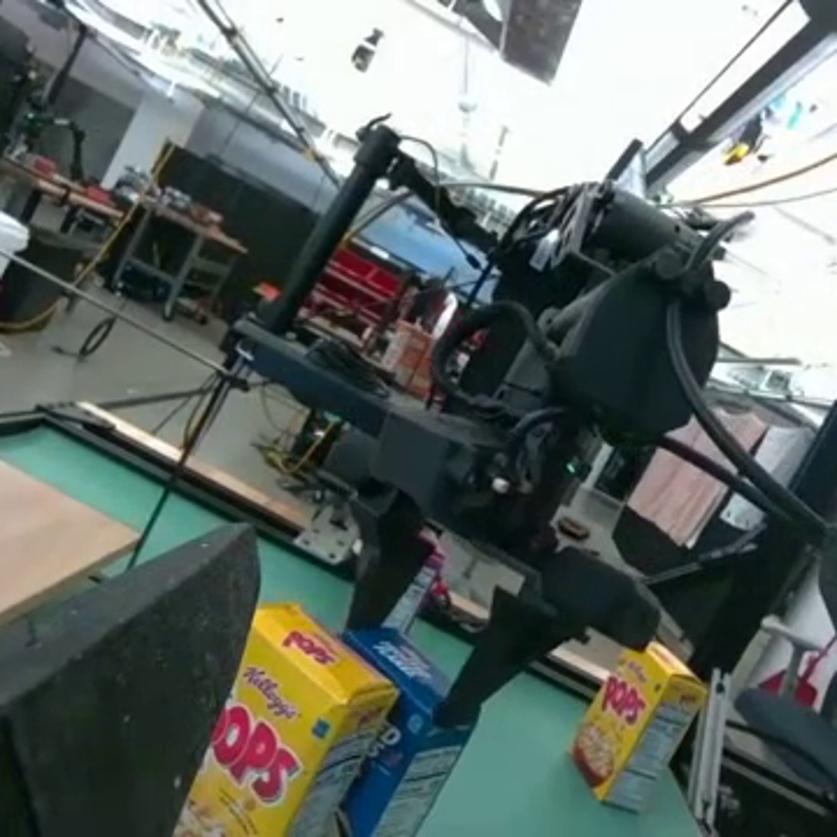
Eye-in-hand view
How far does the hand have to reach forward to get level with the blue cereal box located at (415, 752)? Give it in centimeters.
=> 17.3
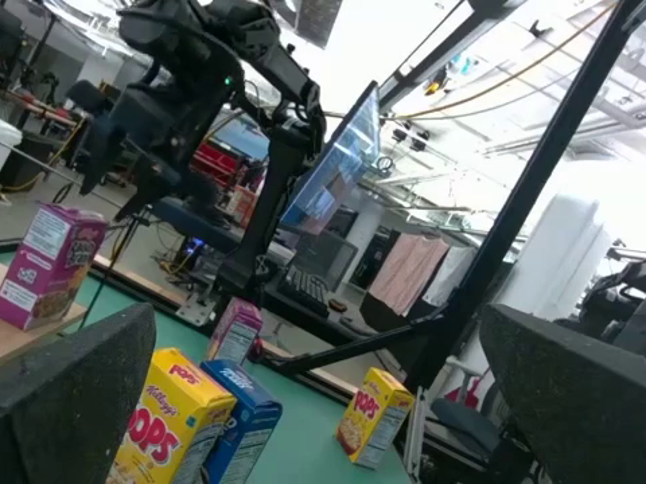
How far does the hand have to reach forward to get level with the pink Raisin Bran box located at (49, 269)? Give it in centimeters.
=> 28.5
